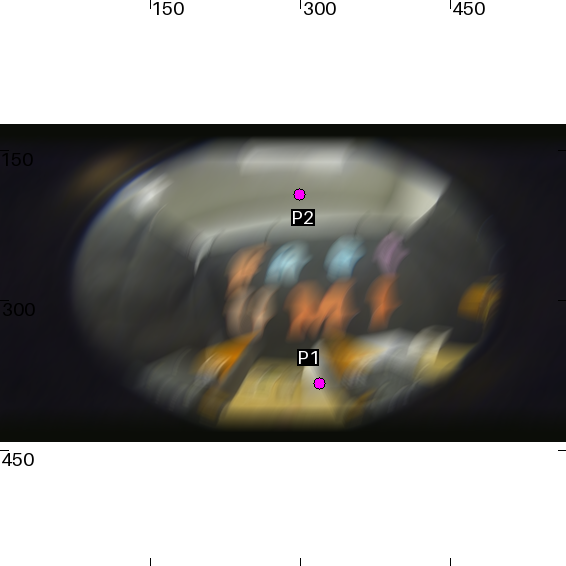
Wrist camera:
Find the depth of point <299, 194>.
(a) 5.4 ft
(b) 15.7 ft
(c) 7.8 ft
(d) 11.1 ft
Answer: a
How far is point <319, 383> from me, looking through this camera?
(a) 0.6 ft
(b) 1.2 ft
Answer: b
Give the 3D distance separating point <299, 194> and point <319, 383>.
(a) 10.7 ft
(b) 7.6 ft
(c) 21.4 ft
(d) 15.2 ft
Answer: b
